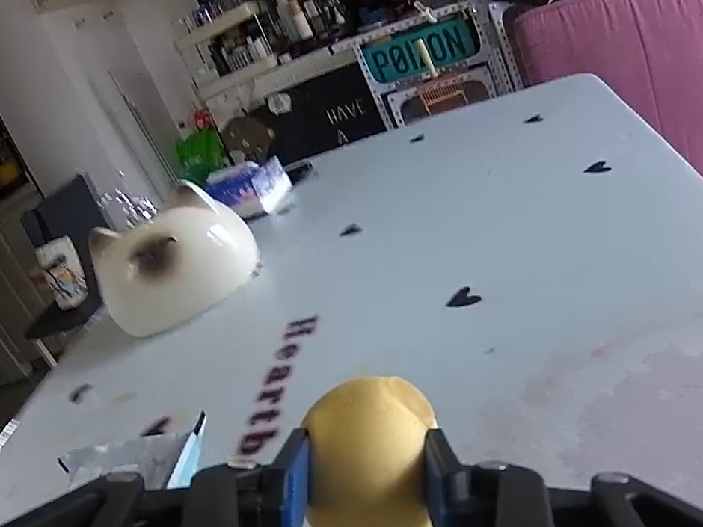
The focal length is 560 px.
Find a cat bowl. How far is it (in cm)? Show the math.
Position in the image: (176, 272)
Edge pixels: (153, 218), (200, 315)
Size in the image = √((200 - 153)² + (315 - 218)²) = 108 px
Real size ≈ 10.6 cm
Distance = focal length · real size / size in the image = 560 · 10.6 / 108 = 55.0 cm
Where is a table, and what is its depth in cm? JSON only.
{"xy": [620, 309], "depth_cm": 30.9}
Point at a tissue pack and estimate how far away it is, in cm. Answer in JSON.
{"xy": [251, 181], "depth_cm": 70.3}
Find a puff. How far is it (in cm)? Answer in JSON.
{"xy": [366, 481], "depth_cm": 12.4}
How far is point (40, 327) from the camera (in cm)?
185.6
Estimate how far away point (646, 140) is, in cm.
48.1
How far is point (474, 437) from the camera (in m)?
0.276
